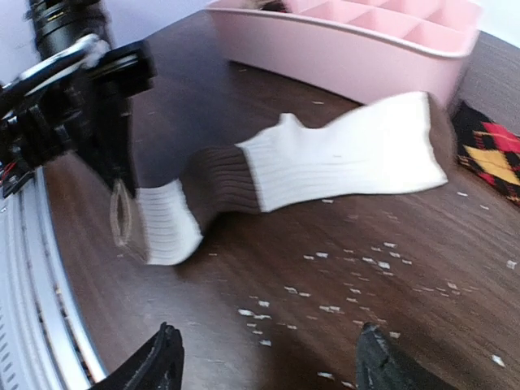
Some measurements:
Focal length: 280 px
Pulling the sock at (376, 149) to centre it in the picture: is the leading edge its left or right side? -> Left.
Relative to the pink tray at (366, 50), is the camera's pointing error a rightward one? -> No.
